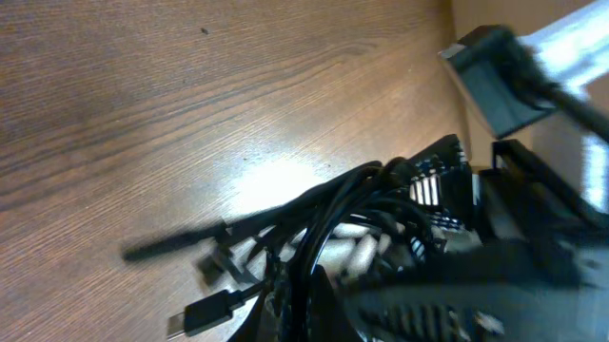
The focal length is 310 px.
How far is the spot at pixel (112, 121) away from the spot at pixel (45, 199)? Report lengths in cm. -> around 6.6 centimeters
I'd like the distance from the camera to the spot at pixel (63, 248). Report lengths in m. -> around 0.204 meters
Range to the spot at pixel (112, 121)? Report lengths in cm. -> around 22.3 centimeters
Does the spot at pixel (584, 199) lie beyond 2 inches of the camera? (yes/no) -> yes
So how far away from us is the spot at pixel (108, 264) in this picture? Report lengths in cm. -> around 22.4 centimeters
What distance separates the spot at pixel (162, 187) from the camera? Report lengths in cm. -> around 24.9 centimeters
